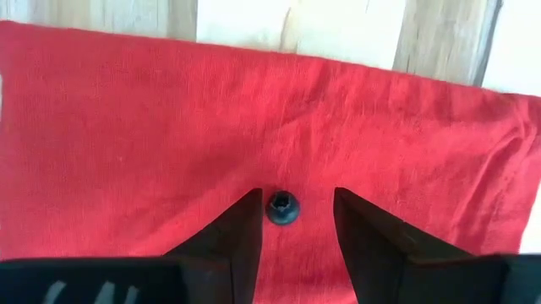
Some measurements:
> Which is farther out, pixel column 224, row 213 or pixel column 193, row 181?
That would be pixel column 193, row 181.
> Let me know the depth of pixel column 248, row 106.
It's about 4.5 in away.
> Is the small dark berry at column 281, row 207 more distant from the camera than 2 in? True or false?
true
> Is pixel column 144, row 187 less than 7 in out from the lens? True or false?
true
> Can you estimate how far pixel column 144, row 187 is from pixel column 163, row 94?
Just about 1.6 in.
